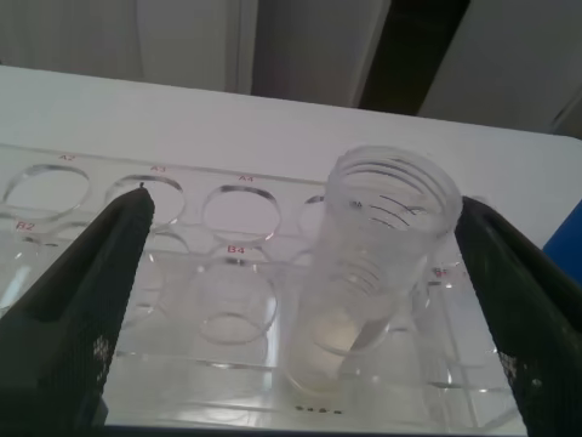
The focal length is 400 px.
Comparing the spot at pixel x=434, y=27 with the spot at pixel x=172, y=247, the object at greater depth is the spot at pixel x=434, y=27.
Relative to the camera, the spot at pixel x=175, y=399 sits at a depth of 16 cm.
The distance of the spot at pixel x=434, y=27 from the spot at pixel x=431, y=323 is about 130 cm.
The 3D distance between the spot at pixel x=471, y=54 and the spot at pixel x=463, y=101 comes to 16 cm.
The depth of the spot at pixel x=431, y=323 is 21 cm.
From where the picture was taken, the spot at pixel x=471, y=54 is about 119 cm away.
